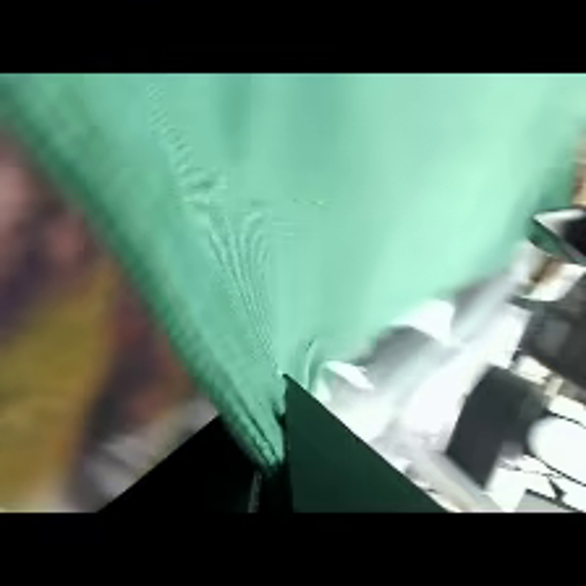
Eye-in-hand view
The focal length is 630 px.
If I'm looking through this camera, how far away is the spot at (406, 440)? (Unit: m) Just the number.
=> 0.586
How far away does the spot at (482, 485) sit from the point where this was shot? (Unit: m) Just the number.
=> 0.693
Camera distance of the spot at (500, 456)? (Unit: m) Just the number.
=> 0.684
